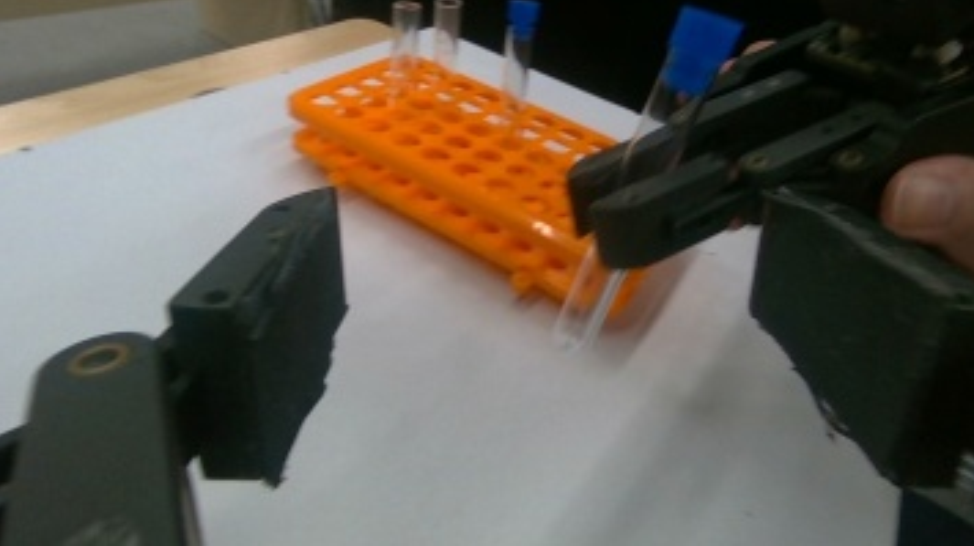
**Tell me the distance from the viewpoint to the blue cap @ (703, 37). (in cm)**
15.1cm

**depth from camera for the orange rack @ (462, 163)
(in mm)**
341mm

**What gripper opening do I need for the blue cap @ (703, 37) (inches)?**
0.5in

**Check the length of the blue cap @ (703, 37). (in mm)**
20mm

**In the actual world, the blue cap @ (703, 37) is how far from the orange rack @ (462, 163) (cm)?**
20.3cm

